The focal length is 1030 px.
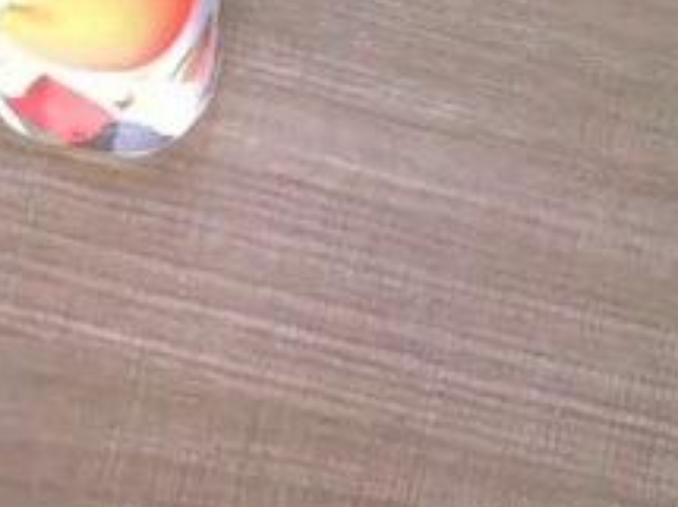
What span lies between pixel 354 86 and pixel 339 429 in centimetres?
9.9

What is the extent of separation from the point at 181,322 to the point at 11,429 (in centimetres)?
5.6

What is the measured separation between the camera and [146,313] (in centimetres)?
28.5

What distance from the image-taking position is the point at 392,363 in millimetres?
293

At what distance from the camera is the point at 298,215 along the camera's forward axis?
0.296 meters

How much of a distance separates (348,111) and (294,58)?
2.2 centimetres

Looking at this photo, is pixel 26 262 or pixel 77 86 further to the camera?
pixel 26 262

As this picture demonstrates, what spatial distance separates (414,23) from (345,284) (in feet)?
0.260

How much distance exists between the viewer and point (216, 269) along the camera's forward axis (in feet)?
0.951

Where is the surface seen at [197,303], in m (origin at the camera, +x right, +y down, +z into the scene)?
(-0.041, 0.014, 0.288)

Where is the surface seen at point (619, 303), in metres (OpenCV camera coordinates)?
(0.079, 0.015, 0.305)

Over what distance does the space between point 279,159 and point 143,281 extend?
5.2 centimetres

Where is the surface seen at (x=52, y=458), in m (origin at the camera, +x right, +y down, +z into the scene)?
(-0.080, 0.057, 0.275)

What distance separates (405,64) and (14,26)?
0.468 feet

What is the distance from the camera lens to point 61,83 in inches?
8.67

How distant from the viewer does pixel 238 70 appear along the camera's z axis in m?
0.300

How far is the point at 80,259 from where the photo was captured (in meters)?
0.285

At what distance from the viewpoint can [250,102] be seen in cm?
29.9

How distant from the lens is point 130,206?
0.289 metres

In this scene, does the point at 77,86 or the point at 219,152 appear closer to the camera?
the point at 77,86
